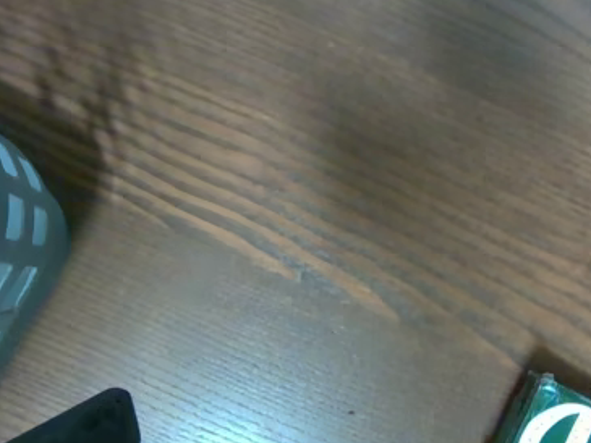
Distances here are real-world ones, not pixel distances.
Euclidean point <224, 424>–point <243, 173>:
14 centimeters
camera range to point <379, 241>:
30 centimeters
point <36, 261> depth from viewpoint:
26 centimeters
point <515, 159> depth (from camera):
30 centimeters
